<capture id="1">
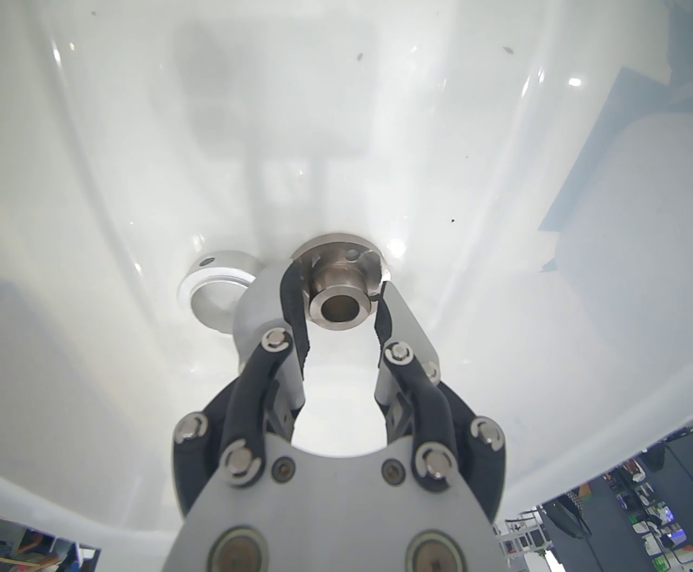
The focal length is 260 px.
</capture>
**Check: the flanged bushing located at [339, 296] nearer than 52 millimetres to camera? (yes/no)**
no

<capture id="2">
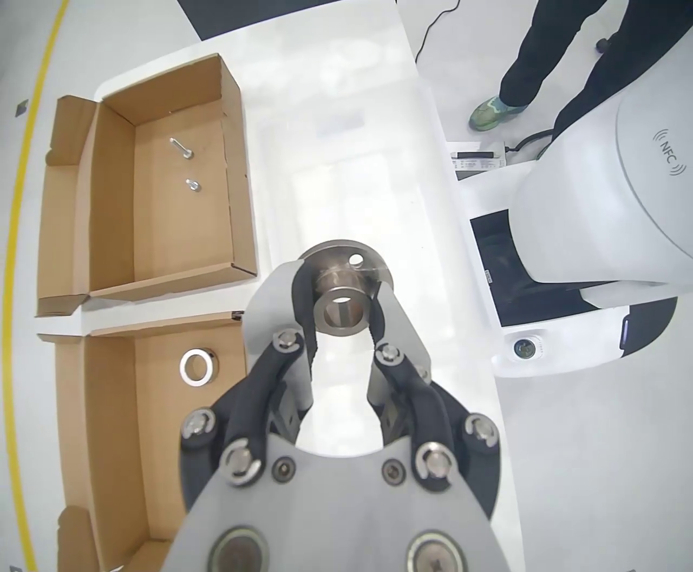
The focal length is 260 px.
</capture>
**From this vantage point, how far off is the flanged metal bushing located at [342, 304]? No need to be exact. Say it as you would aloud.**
one hundred forty-three millimetres

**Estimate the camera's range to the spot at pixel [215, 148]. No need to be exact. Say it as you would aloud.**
four hundred millimetres

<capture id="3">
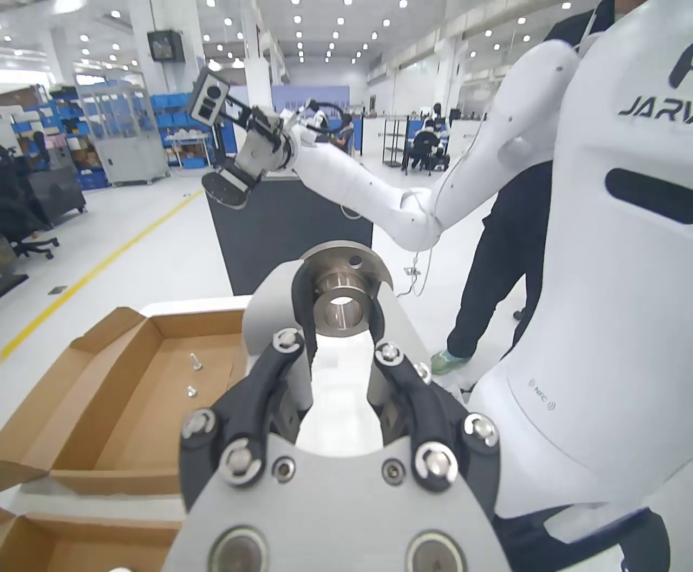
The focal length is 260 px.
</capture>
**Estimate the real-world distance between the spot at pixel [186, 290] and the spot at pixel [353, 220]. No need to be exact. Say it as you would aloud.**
one thousand five hundred seventy-nine millimetres

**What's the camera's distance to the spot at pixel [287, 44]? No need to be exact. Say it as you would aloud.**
five thousand eight hundred fifty-four millimetres

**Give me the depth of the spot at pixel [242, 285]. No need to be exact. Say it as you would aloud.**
one thousand three hundred sixty-nine millimetres

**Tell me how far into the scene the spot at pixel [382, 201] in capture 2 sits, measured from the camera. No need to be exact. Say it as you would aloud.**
three hundred fifty-four millimetres

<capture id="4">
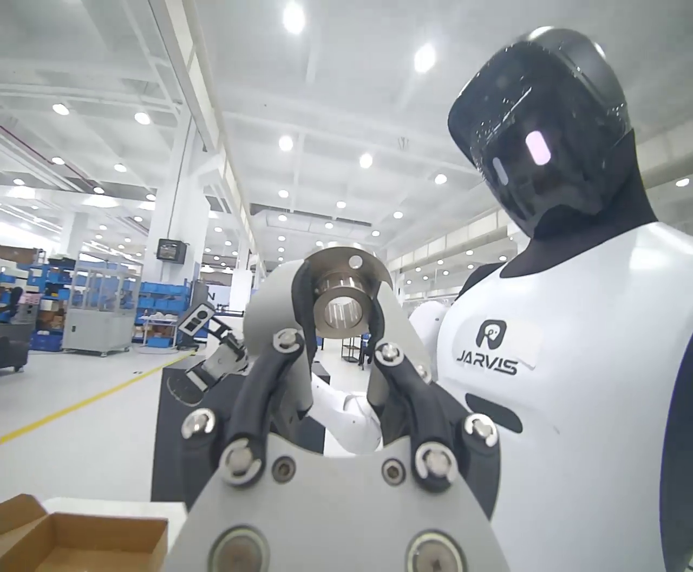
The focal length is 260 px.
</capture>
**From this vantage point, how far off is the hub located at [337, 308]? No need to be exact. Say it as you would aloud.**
one hundred forty-four millimetres

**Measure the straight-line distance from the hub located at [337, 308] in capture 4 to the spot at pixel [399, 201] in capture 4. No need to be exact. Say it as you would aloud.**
seven thousand five hundred twenty-four millimetres

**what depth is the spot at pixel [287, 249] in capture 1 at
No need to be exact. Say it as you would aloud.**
one hundred thirty millimetres

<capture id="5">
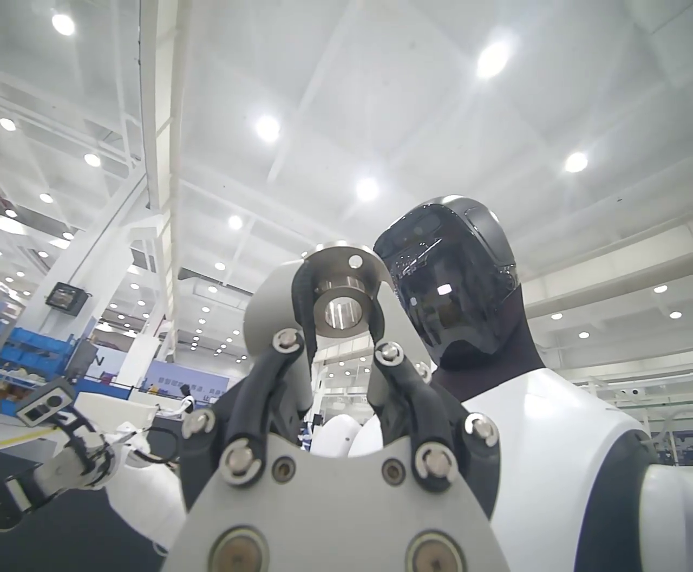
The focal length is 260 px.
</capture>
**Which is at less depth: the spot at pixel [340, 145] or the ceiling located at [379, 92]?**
the ceiling located at [379, 92]

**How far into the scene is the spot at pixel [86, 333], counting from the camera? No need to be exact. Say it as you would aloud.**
five thousand forty-one millimetres

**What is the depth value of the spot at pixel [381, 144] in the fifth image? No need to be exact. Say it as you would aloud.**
four thousand four hundred eighty-five millimetres

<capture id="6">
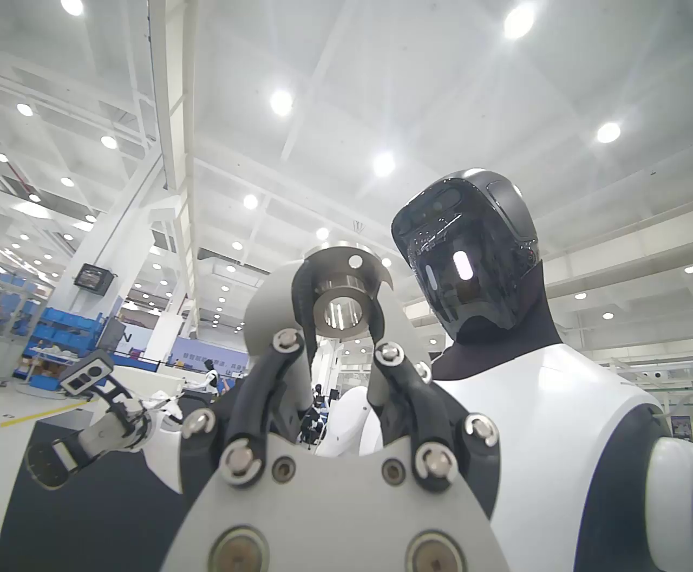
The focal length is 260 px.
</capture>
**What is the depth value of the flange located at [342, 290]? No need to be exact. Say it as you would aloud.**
one hundred twenty-six millimetres

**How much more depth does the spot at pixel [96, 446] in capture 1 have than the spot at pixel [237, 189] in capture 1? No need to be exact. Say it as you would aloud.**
eighty millimetres

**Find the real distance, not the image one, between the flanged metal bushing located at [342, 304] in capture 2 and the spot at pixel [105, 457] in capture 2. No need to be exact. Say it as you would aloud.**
four hundred eighteen millimetres

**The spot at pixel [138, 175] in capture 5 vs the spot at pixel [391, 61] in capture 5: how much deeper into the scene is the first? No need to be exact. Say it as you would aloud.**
one thousand two hundred eleven millimetres

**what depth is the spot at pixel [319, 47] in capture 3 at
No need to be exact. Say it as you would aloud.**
five thousand nine hundred ten millimetres

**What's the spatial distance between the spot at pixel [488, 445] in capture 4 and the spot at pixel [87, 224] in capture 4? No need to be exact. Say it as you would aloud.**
nine thousand two hundred two millimetres

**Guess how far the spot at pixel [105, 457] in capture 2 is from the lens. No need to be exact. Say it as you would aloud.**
three hundred nineteen millimetres

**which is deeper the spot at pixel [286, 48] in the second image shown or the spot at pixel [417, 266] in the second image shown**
the spot at pixel [286, 48] in the second image shown

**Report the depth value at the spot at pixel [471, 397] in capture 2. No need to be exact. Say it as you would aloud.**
three hundred six millimetres

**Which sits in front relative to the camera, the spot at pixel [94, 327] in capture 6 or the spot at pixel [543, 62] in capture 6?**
the spot at pixel [543, 62] in capture 6

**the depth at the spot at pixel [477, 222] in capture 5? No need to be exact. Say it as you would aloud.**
three hundred twenty millimetres

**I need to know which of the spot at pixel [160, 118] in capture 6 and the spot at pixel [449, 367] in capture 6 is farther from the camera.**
the spot at pixel [160, 118] in capture 6

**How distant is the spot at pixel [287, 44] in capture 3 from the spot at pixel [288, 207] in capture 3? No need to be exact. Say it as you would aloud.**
seven thousand three hundred fifteen millimetres

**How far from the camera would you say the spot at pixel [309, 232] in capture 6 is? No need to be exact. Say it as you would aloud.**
six thousand eight hundred thirty-five millimetres

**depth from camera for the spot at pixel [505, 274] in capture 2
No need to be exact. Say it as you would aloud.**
seven hundred eighteen millimetres

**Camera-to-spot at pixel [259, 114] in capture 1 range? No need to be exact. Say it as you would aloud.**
ninety-three millimetres

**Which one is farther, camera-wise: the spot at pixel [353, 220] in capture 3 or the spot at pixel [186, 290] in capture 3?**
the spot at pixel [186, 290] in capture 3

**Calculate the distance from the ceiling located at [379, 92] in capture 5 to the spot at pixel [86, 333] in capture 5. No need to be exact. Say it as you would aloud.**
seven thousand one hundred forty-three millimetres

